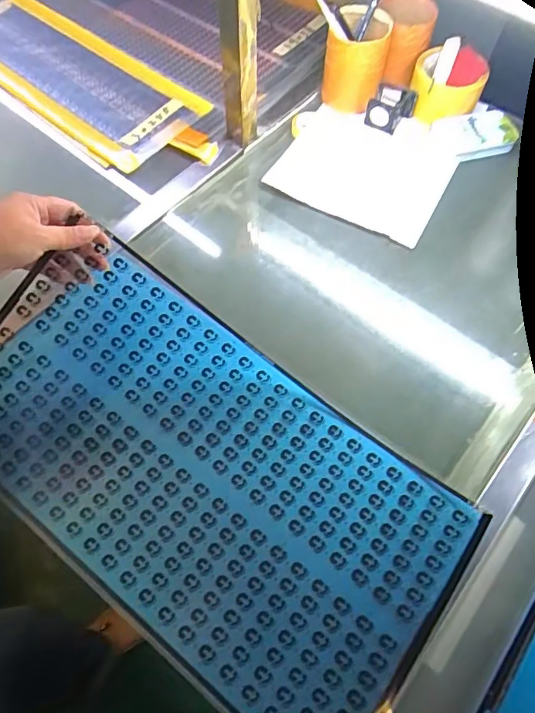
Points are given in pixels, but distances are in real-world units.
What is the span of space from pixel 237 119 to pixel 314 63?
20.5 cm

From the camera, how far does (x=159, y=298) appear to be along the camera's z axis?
0.498 metres

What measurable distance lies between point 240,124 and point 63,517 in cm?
51.9

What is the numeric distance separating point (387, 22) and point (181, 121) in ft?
0.997

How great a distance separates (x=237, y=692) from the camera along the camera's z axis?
1.272 ft

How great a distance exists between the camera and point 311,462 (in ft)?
1.553

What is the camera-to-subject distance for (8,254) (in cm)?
41.9

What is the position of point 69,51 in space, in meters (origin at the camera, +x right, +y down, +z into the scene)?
(-0.309, -0.476, 0.759)

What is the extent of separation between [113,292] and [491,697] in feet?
1.586

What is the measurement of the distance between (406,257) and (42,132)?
2.927ft

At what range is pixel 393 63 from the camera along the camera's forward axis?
69.0 centimetres

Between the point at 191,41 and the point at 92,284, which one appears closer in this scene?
the point at 92,284

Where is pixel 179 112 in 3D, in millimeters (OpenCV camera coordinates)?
(-126, -350, 698)

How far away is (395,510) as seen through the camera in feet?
1.480

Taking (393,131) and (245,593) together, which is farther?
(393,131)

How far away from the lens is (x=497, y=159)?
0.651 m

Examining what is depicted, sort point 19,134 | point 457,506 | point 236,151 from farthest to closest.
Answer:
point 19,134 > point 236,151 > point 457,506

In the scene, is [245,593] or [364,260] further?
[364,260]

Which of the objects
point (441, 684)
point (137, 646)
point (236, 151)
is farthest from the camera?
point (137, 646)

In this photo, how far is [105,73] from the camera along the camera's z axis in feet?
2.408

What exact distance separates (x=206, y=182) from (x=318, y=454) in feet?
1.317

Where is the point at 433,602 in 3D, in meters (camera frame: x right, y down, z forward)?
(0.141, 0.208, 0.412)

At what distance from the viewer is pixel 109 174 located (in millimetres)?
999
